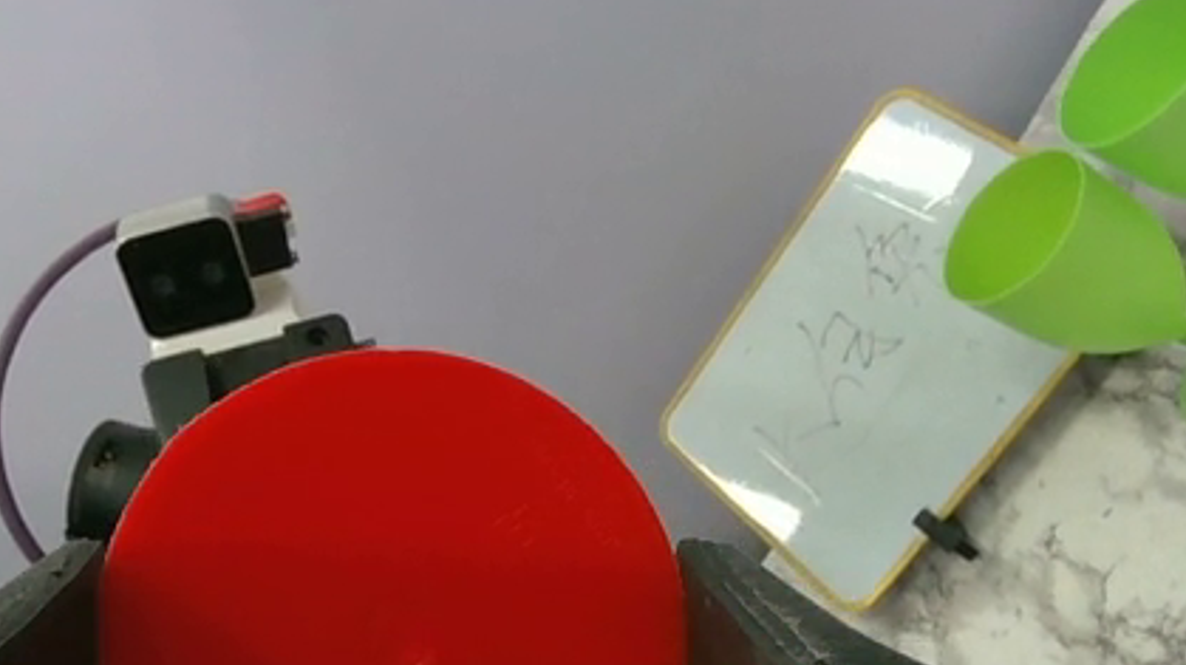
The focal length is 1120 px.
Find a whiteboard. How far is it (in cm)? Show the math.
Position in the image: (856, 397)
Endpoints: (774, 258), (1008, 440)
Size in pixels = sqrt((1008 - 774)^2 + (440 - 258)^2) = 296 px
Actual size: about 20.5 cm
Depth = focal length * actual size / size in pixels = 1120 * 20.5 / 296 = 77.6 cm
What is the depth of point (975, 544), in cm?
69.0
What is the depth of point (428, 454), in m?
0.141
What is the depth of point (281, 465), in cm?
14.1
